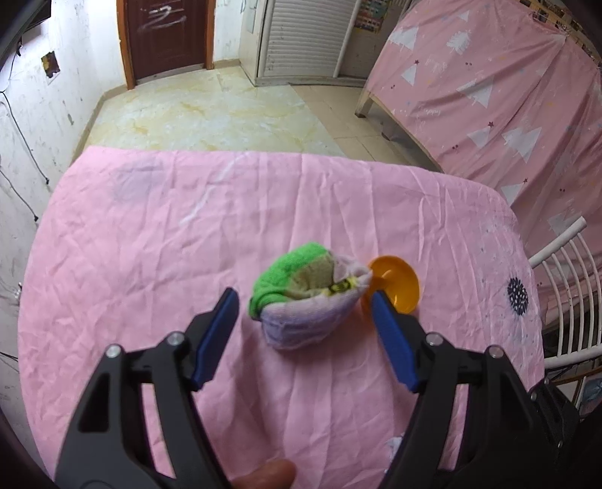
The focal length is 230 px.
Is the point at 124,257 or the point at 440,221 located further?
the point at 440,221

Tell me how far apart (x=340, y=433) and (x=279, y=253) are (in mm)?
124

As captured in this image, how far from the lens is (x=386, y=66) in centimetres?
118.2

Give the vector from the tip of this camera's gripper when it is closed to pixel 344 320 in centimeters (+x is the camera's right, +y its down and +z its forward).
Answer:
(2.5, 1.7, 0.7)

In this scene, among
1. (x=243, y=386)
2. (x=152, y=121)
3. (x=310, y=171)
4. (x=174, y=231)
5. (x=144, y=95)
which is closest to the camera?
(x=243, y=386)

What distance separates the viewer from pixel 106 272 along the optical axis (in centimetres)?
11.4

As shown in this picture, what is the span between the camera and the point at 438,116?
1.047 m

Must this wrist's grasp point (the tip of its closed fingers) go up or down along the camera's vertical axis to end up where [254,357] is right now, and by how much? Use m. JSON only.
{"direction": "down", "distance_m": 0.033}

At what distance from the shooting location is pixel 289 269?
0.379 feet

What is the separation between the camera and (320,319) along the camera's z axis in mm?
98

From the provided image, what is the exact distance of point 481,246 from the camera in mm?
200

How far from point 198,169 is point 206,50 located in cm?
233.1

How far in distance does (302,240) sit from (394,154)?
1.582m

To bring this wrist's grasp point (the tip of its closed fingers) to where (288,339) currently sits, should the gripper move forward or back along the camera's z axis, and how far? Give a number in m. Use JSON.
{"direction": "back", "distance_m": 0.029}

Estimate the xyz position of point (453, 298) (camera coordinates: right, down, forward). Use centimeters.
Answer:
(12.6, 5.2, 16.2)

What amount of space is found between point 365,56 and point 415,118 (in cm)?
113.6

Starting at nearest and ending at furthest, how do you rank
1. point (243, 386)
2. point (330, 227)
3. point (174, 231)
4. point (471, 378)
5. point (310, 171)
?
point (471, 378) → point (243, 386) → point (174, 231) → point (330, 227) → point (310, 171)

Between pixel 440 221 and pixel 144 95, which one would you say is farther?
pixel 144 95

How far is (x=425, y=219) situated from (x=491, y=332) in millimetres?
132

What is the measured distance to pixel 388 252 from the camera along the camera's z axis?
168 millimetres

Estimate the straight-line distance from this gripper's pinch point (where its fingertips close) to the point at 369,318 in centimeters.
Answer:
4.7

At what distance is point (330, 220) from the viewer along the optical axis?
0.170m

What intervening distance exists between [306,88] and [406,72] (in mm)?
929

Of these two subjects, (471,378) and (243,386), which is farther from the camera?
(243,386)

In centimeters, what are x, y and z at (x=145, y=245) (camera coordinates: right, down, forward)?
(-10.8, 0.5, 13.0)

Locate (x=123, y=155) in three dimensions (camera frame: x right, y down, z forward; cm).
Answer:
(-17.4, -7.9, 16.2)

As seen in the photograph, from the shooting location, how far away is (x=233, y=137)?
1.258 metres
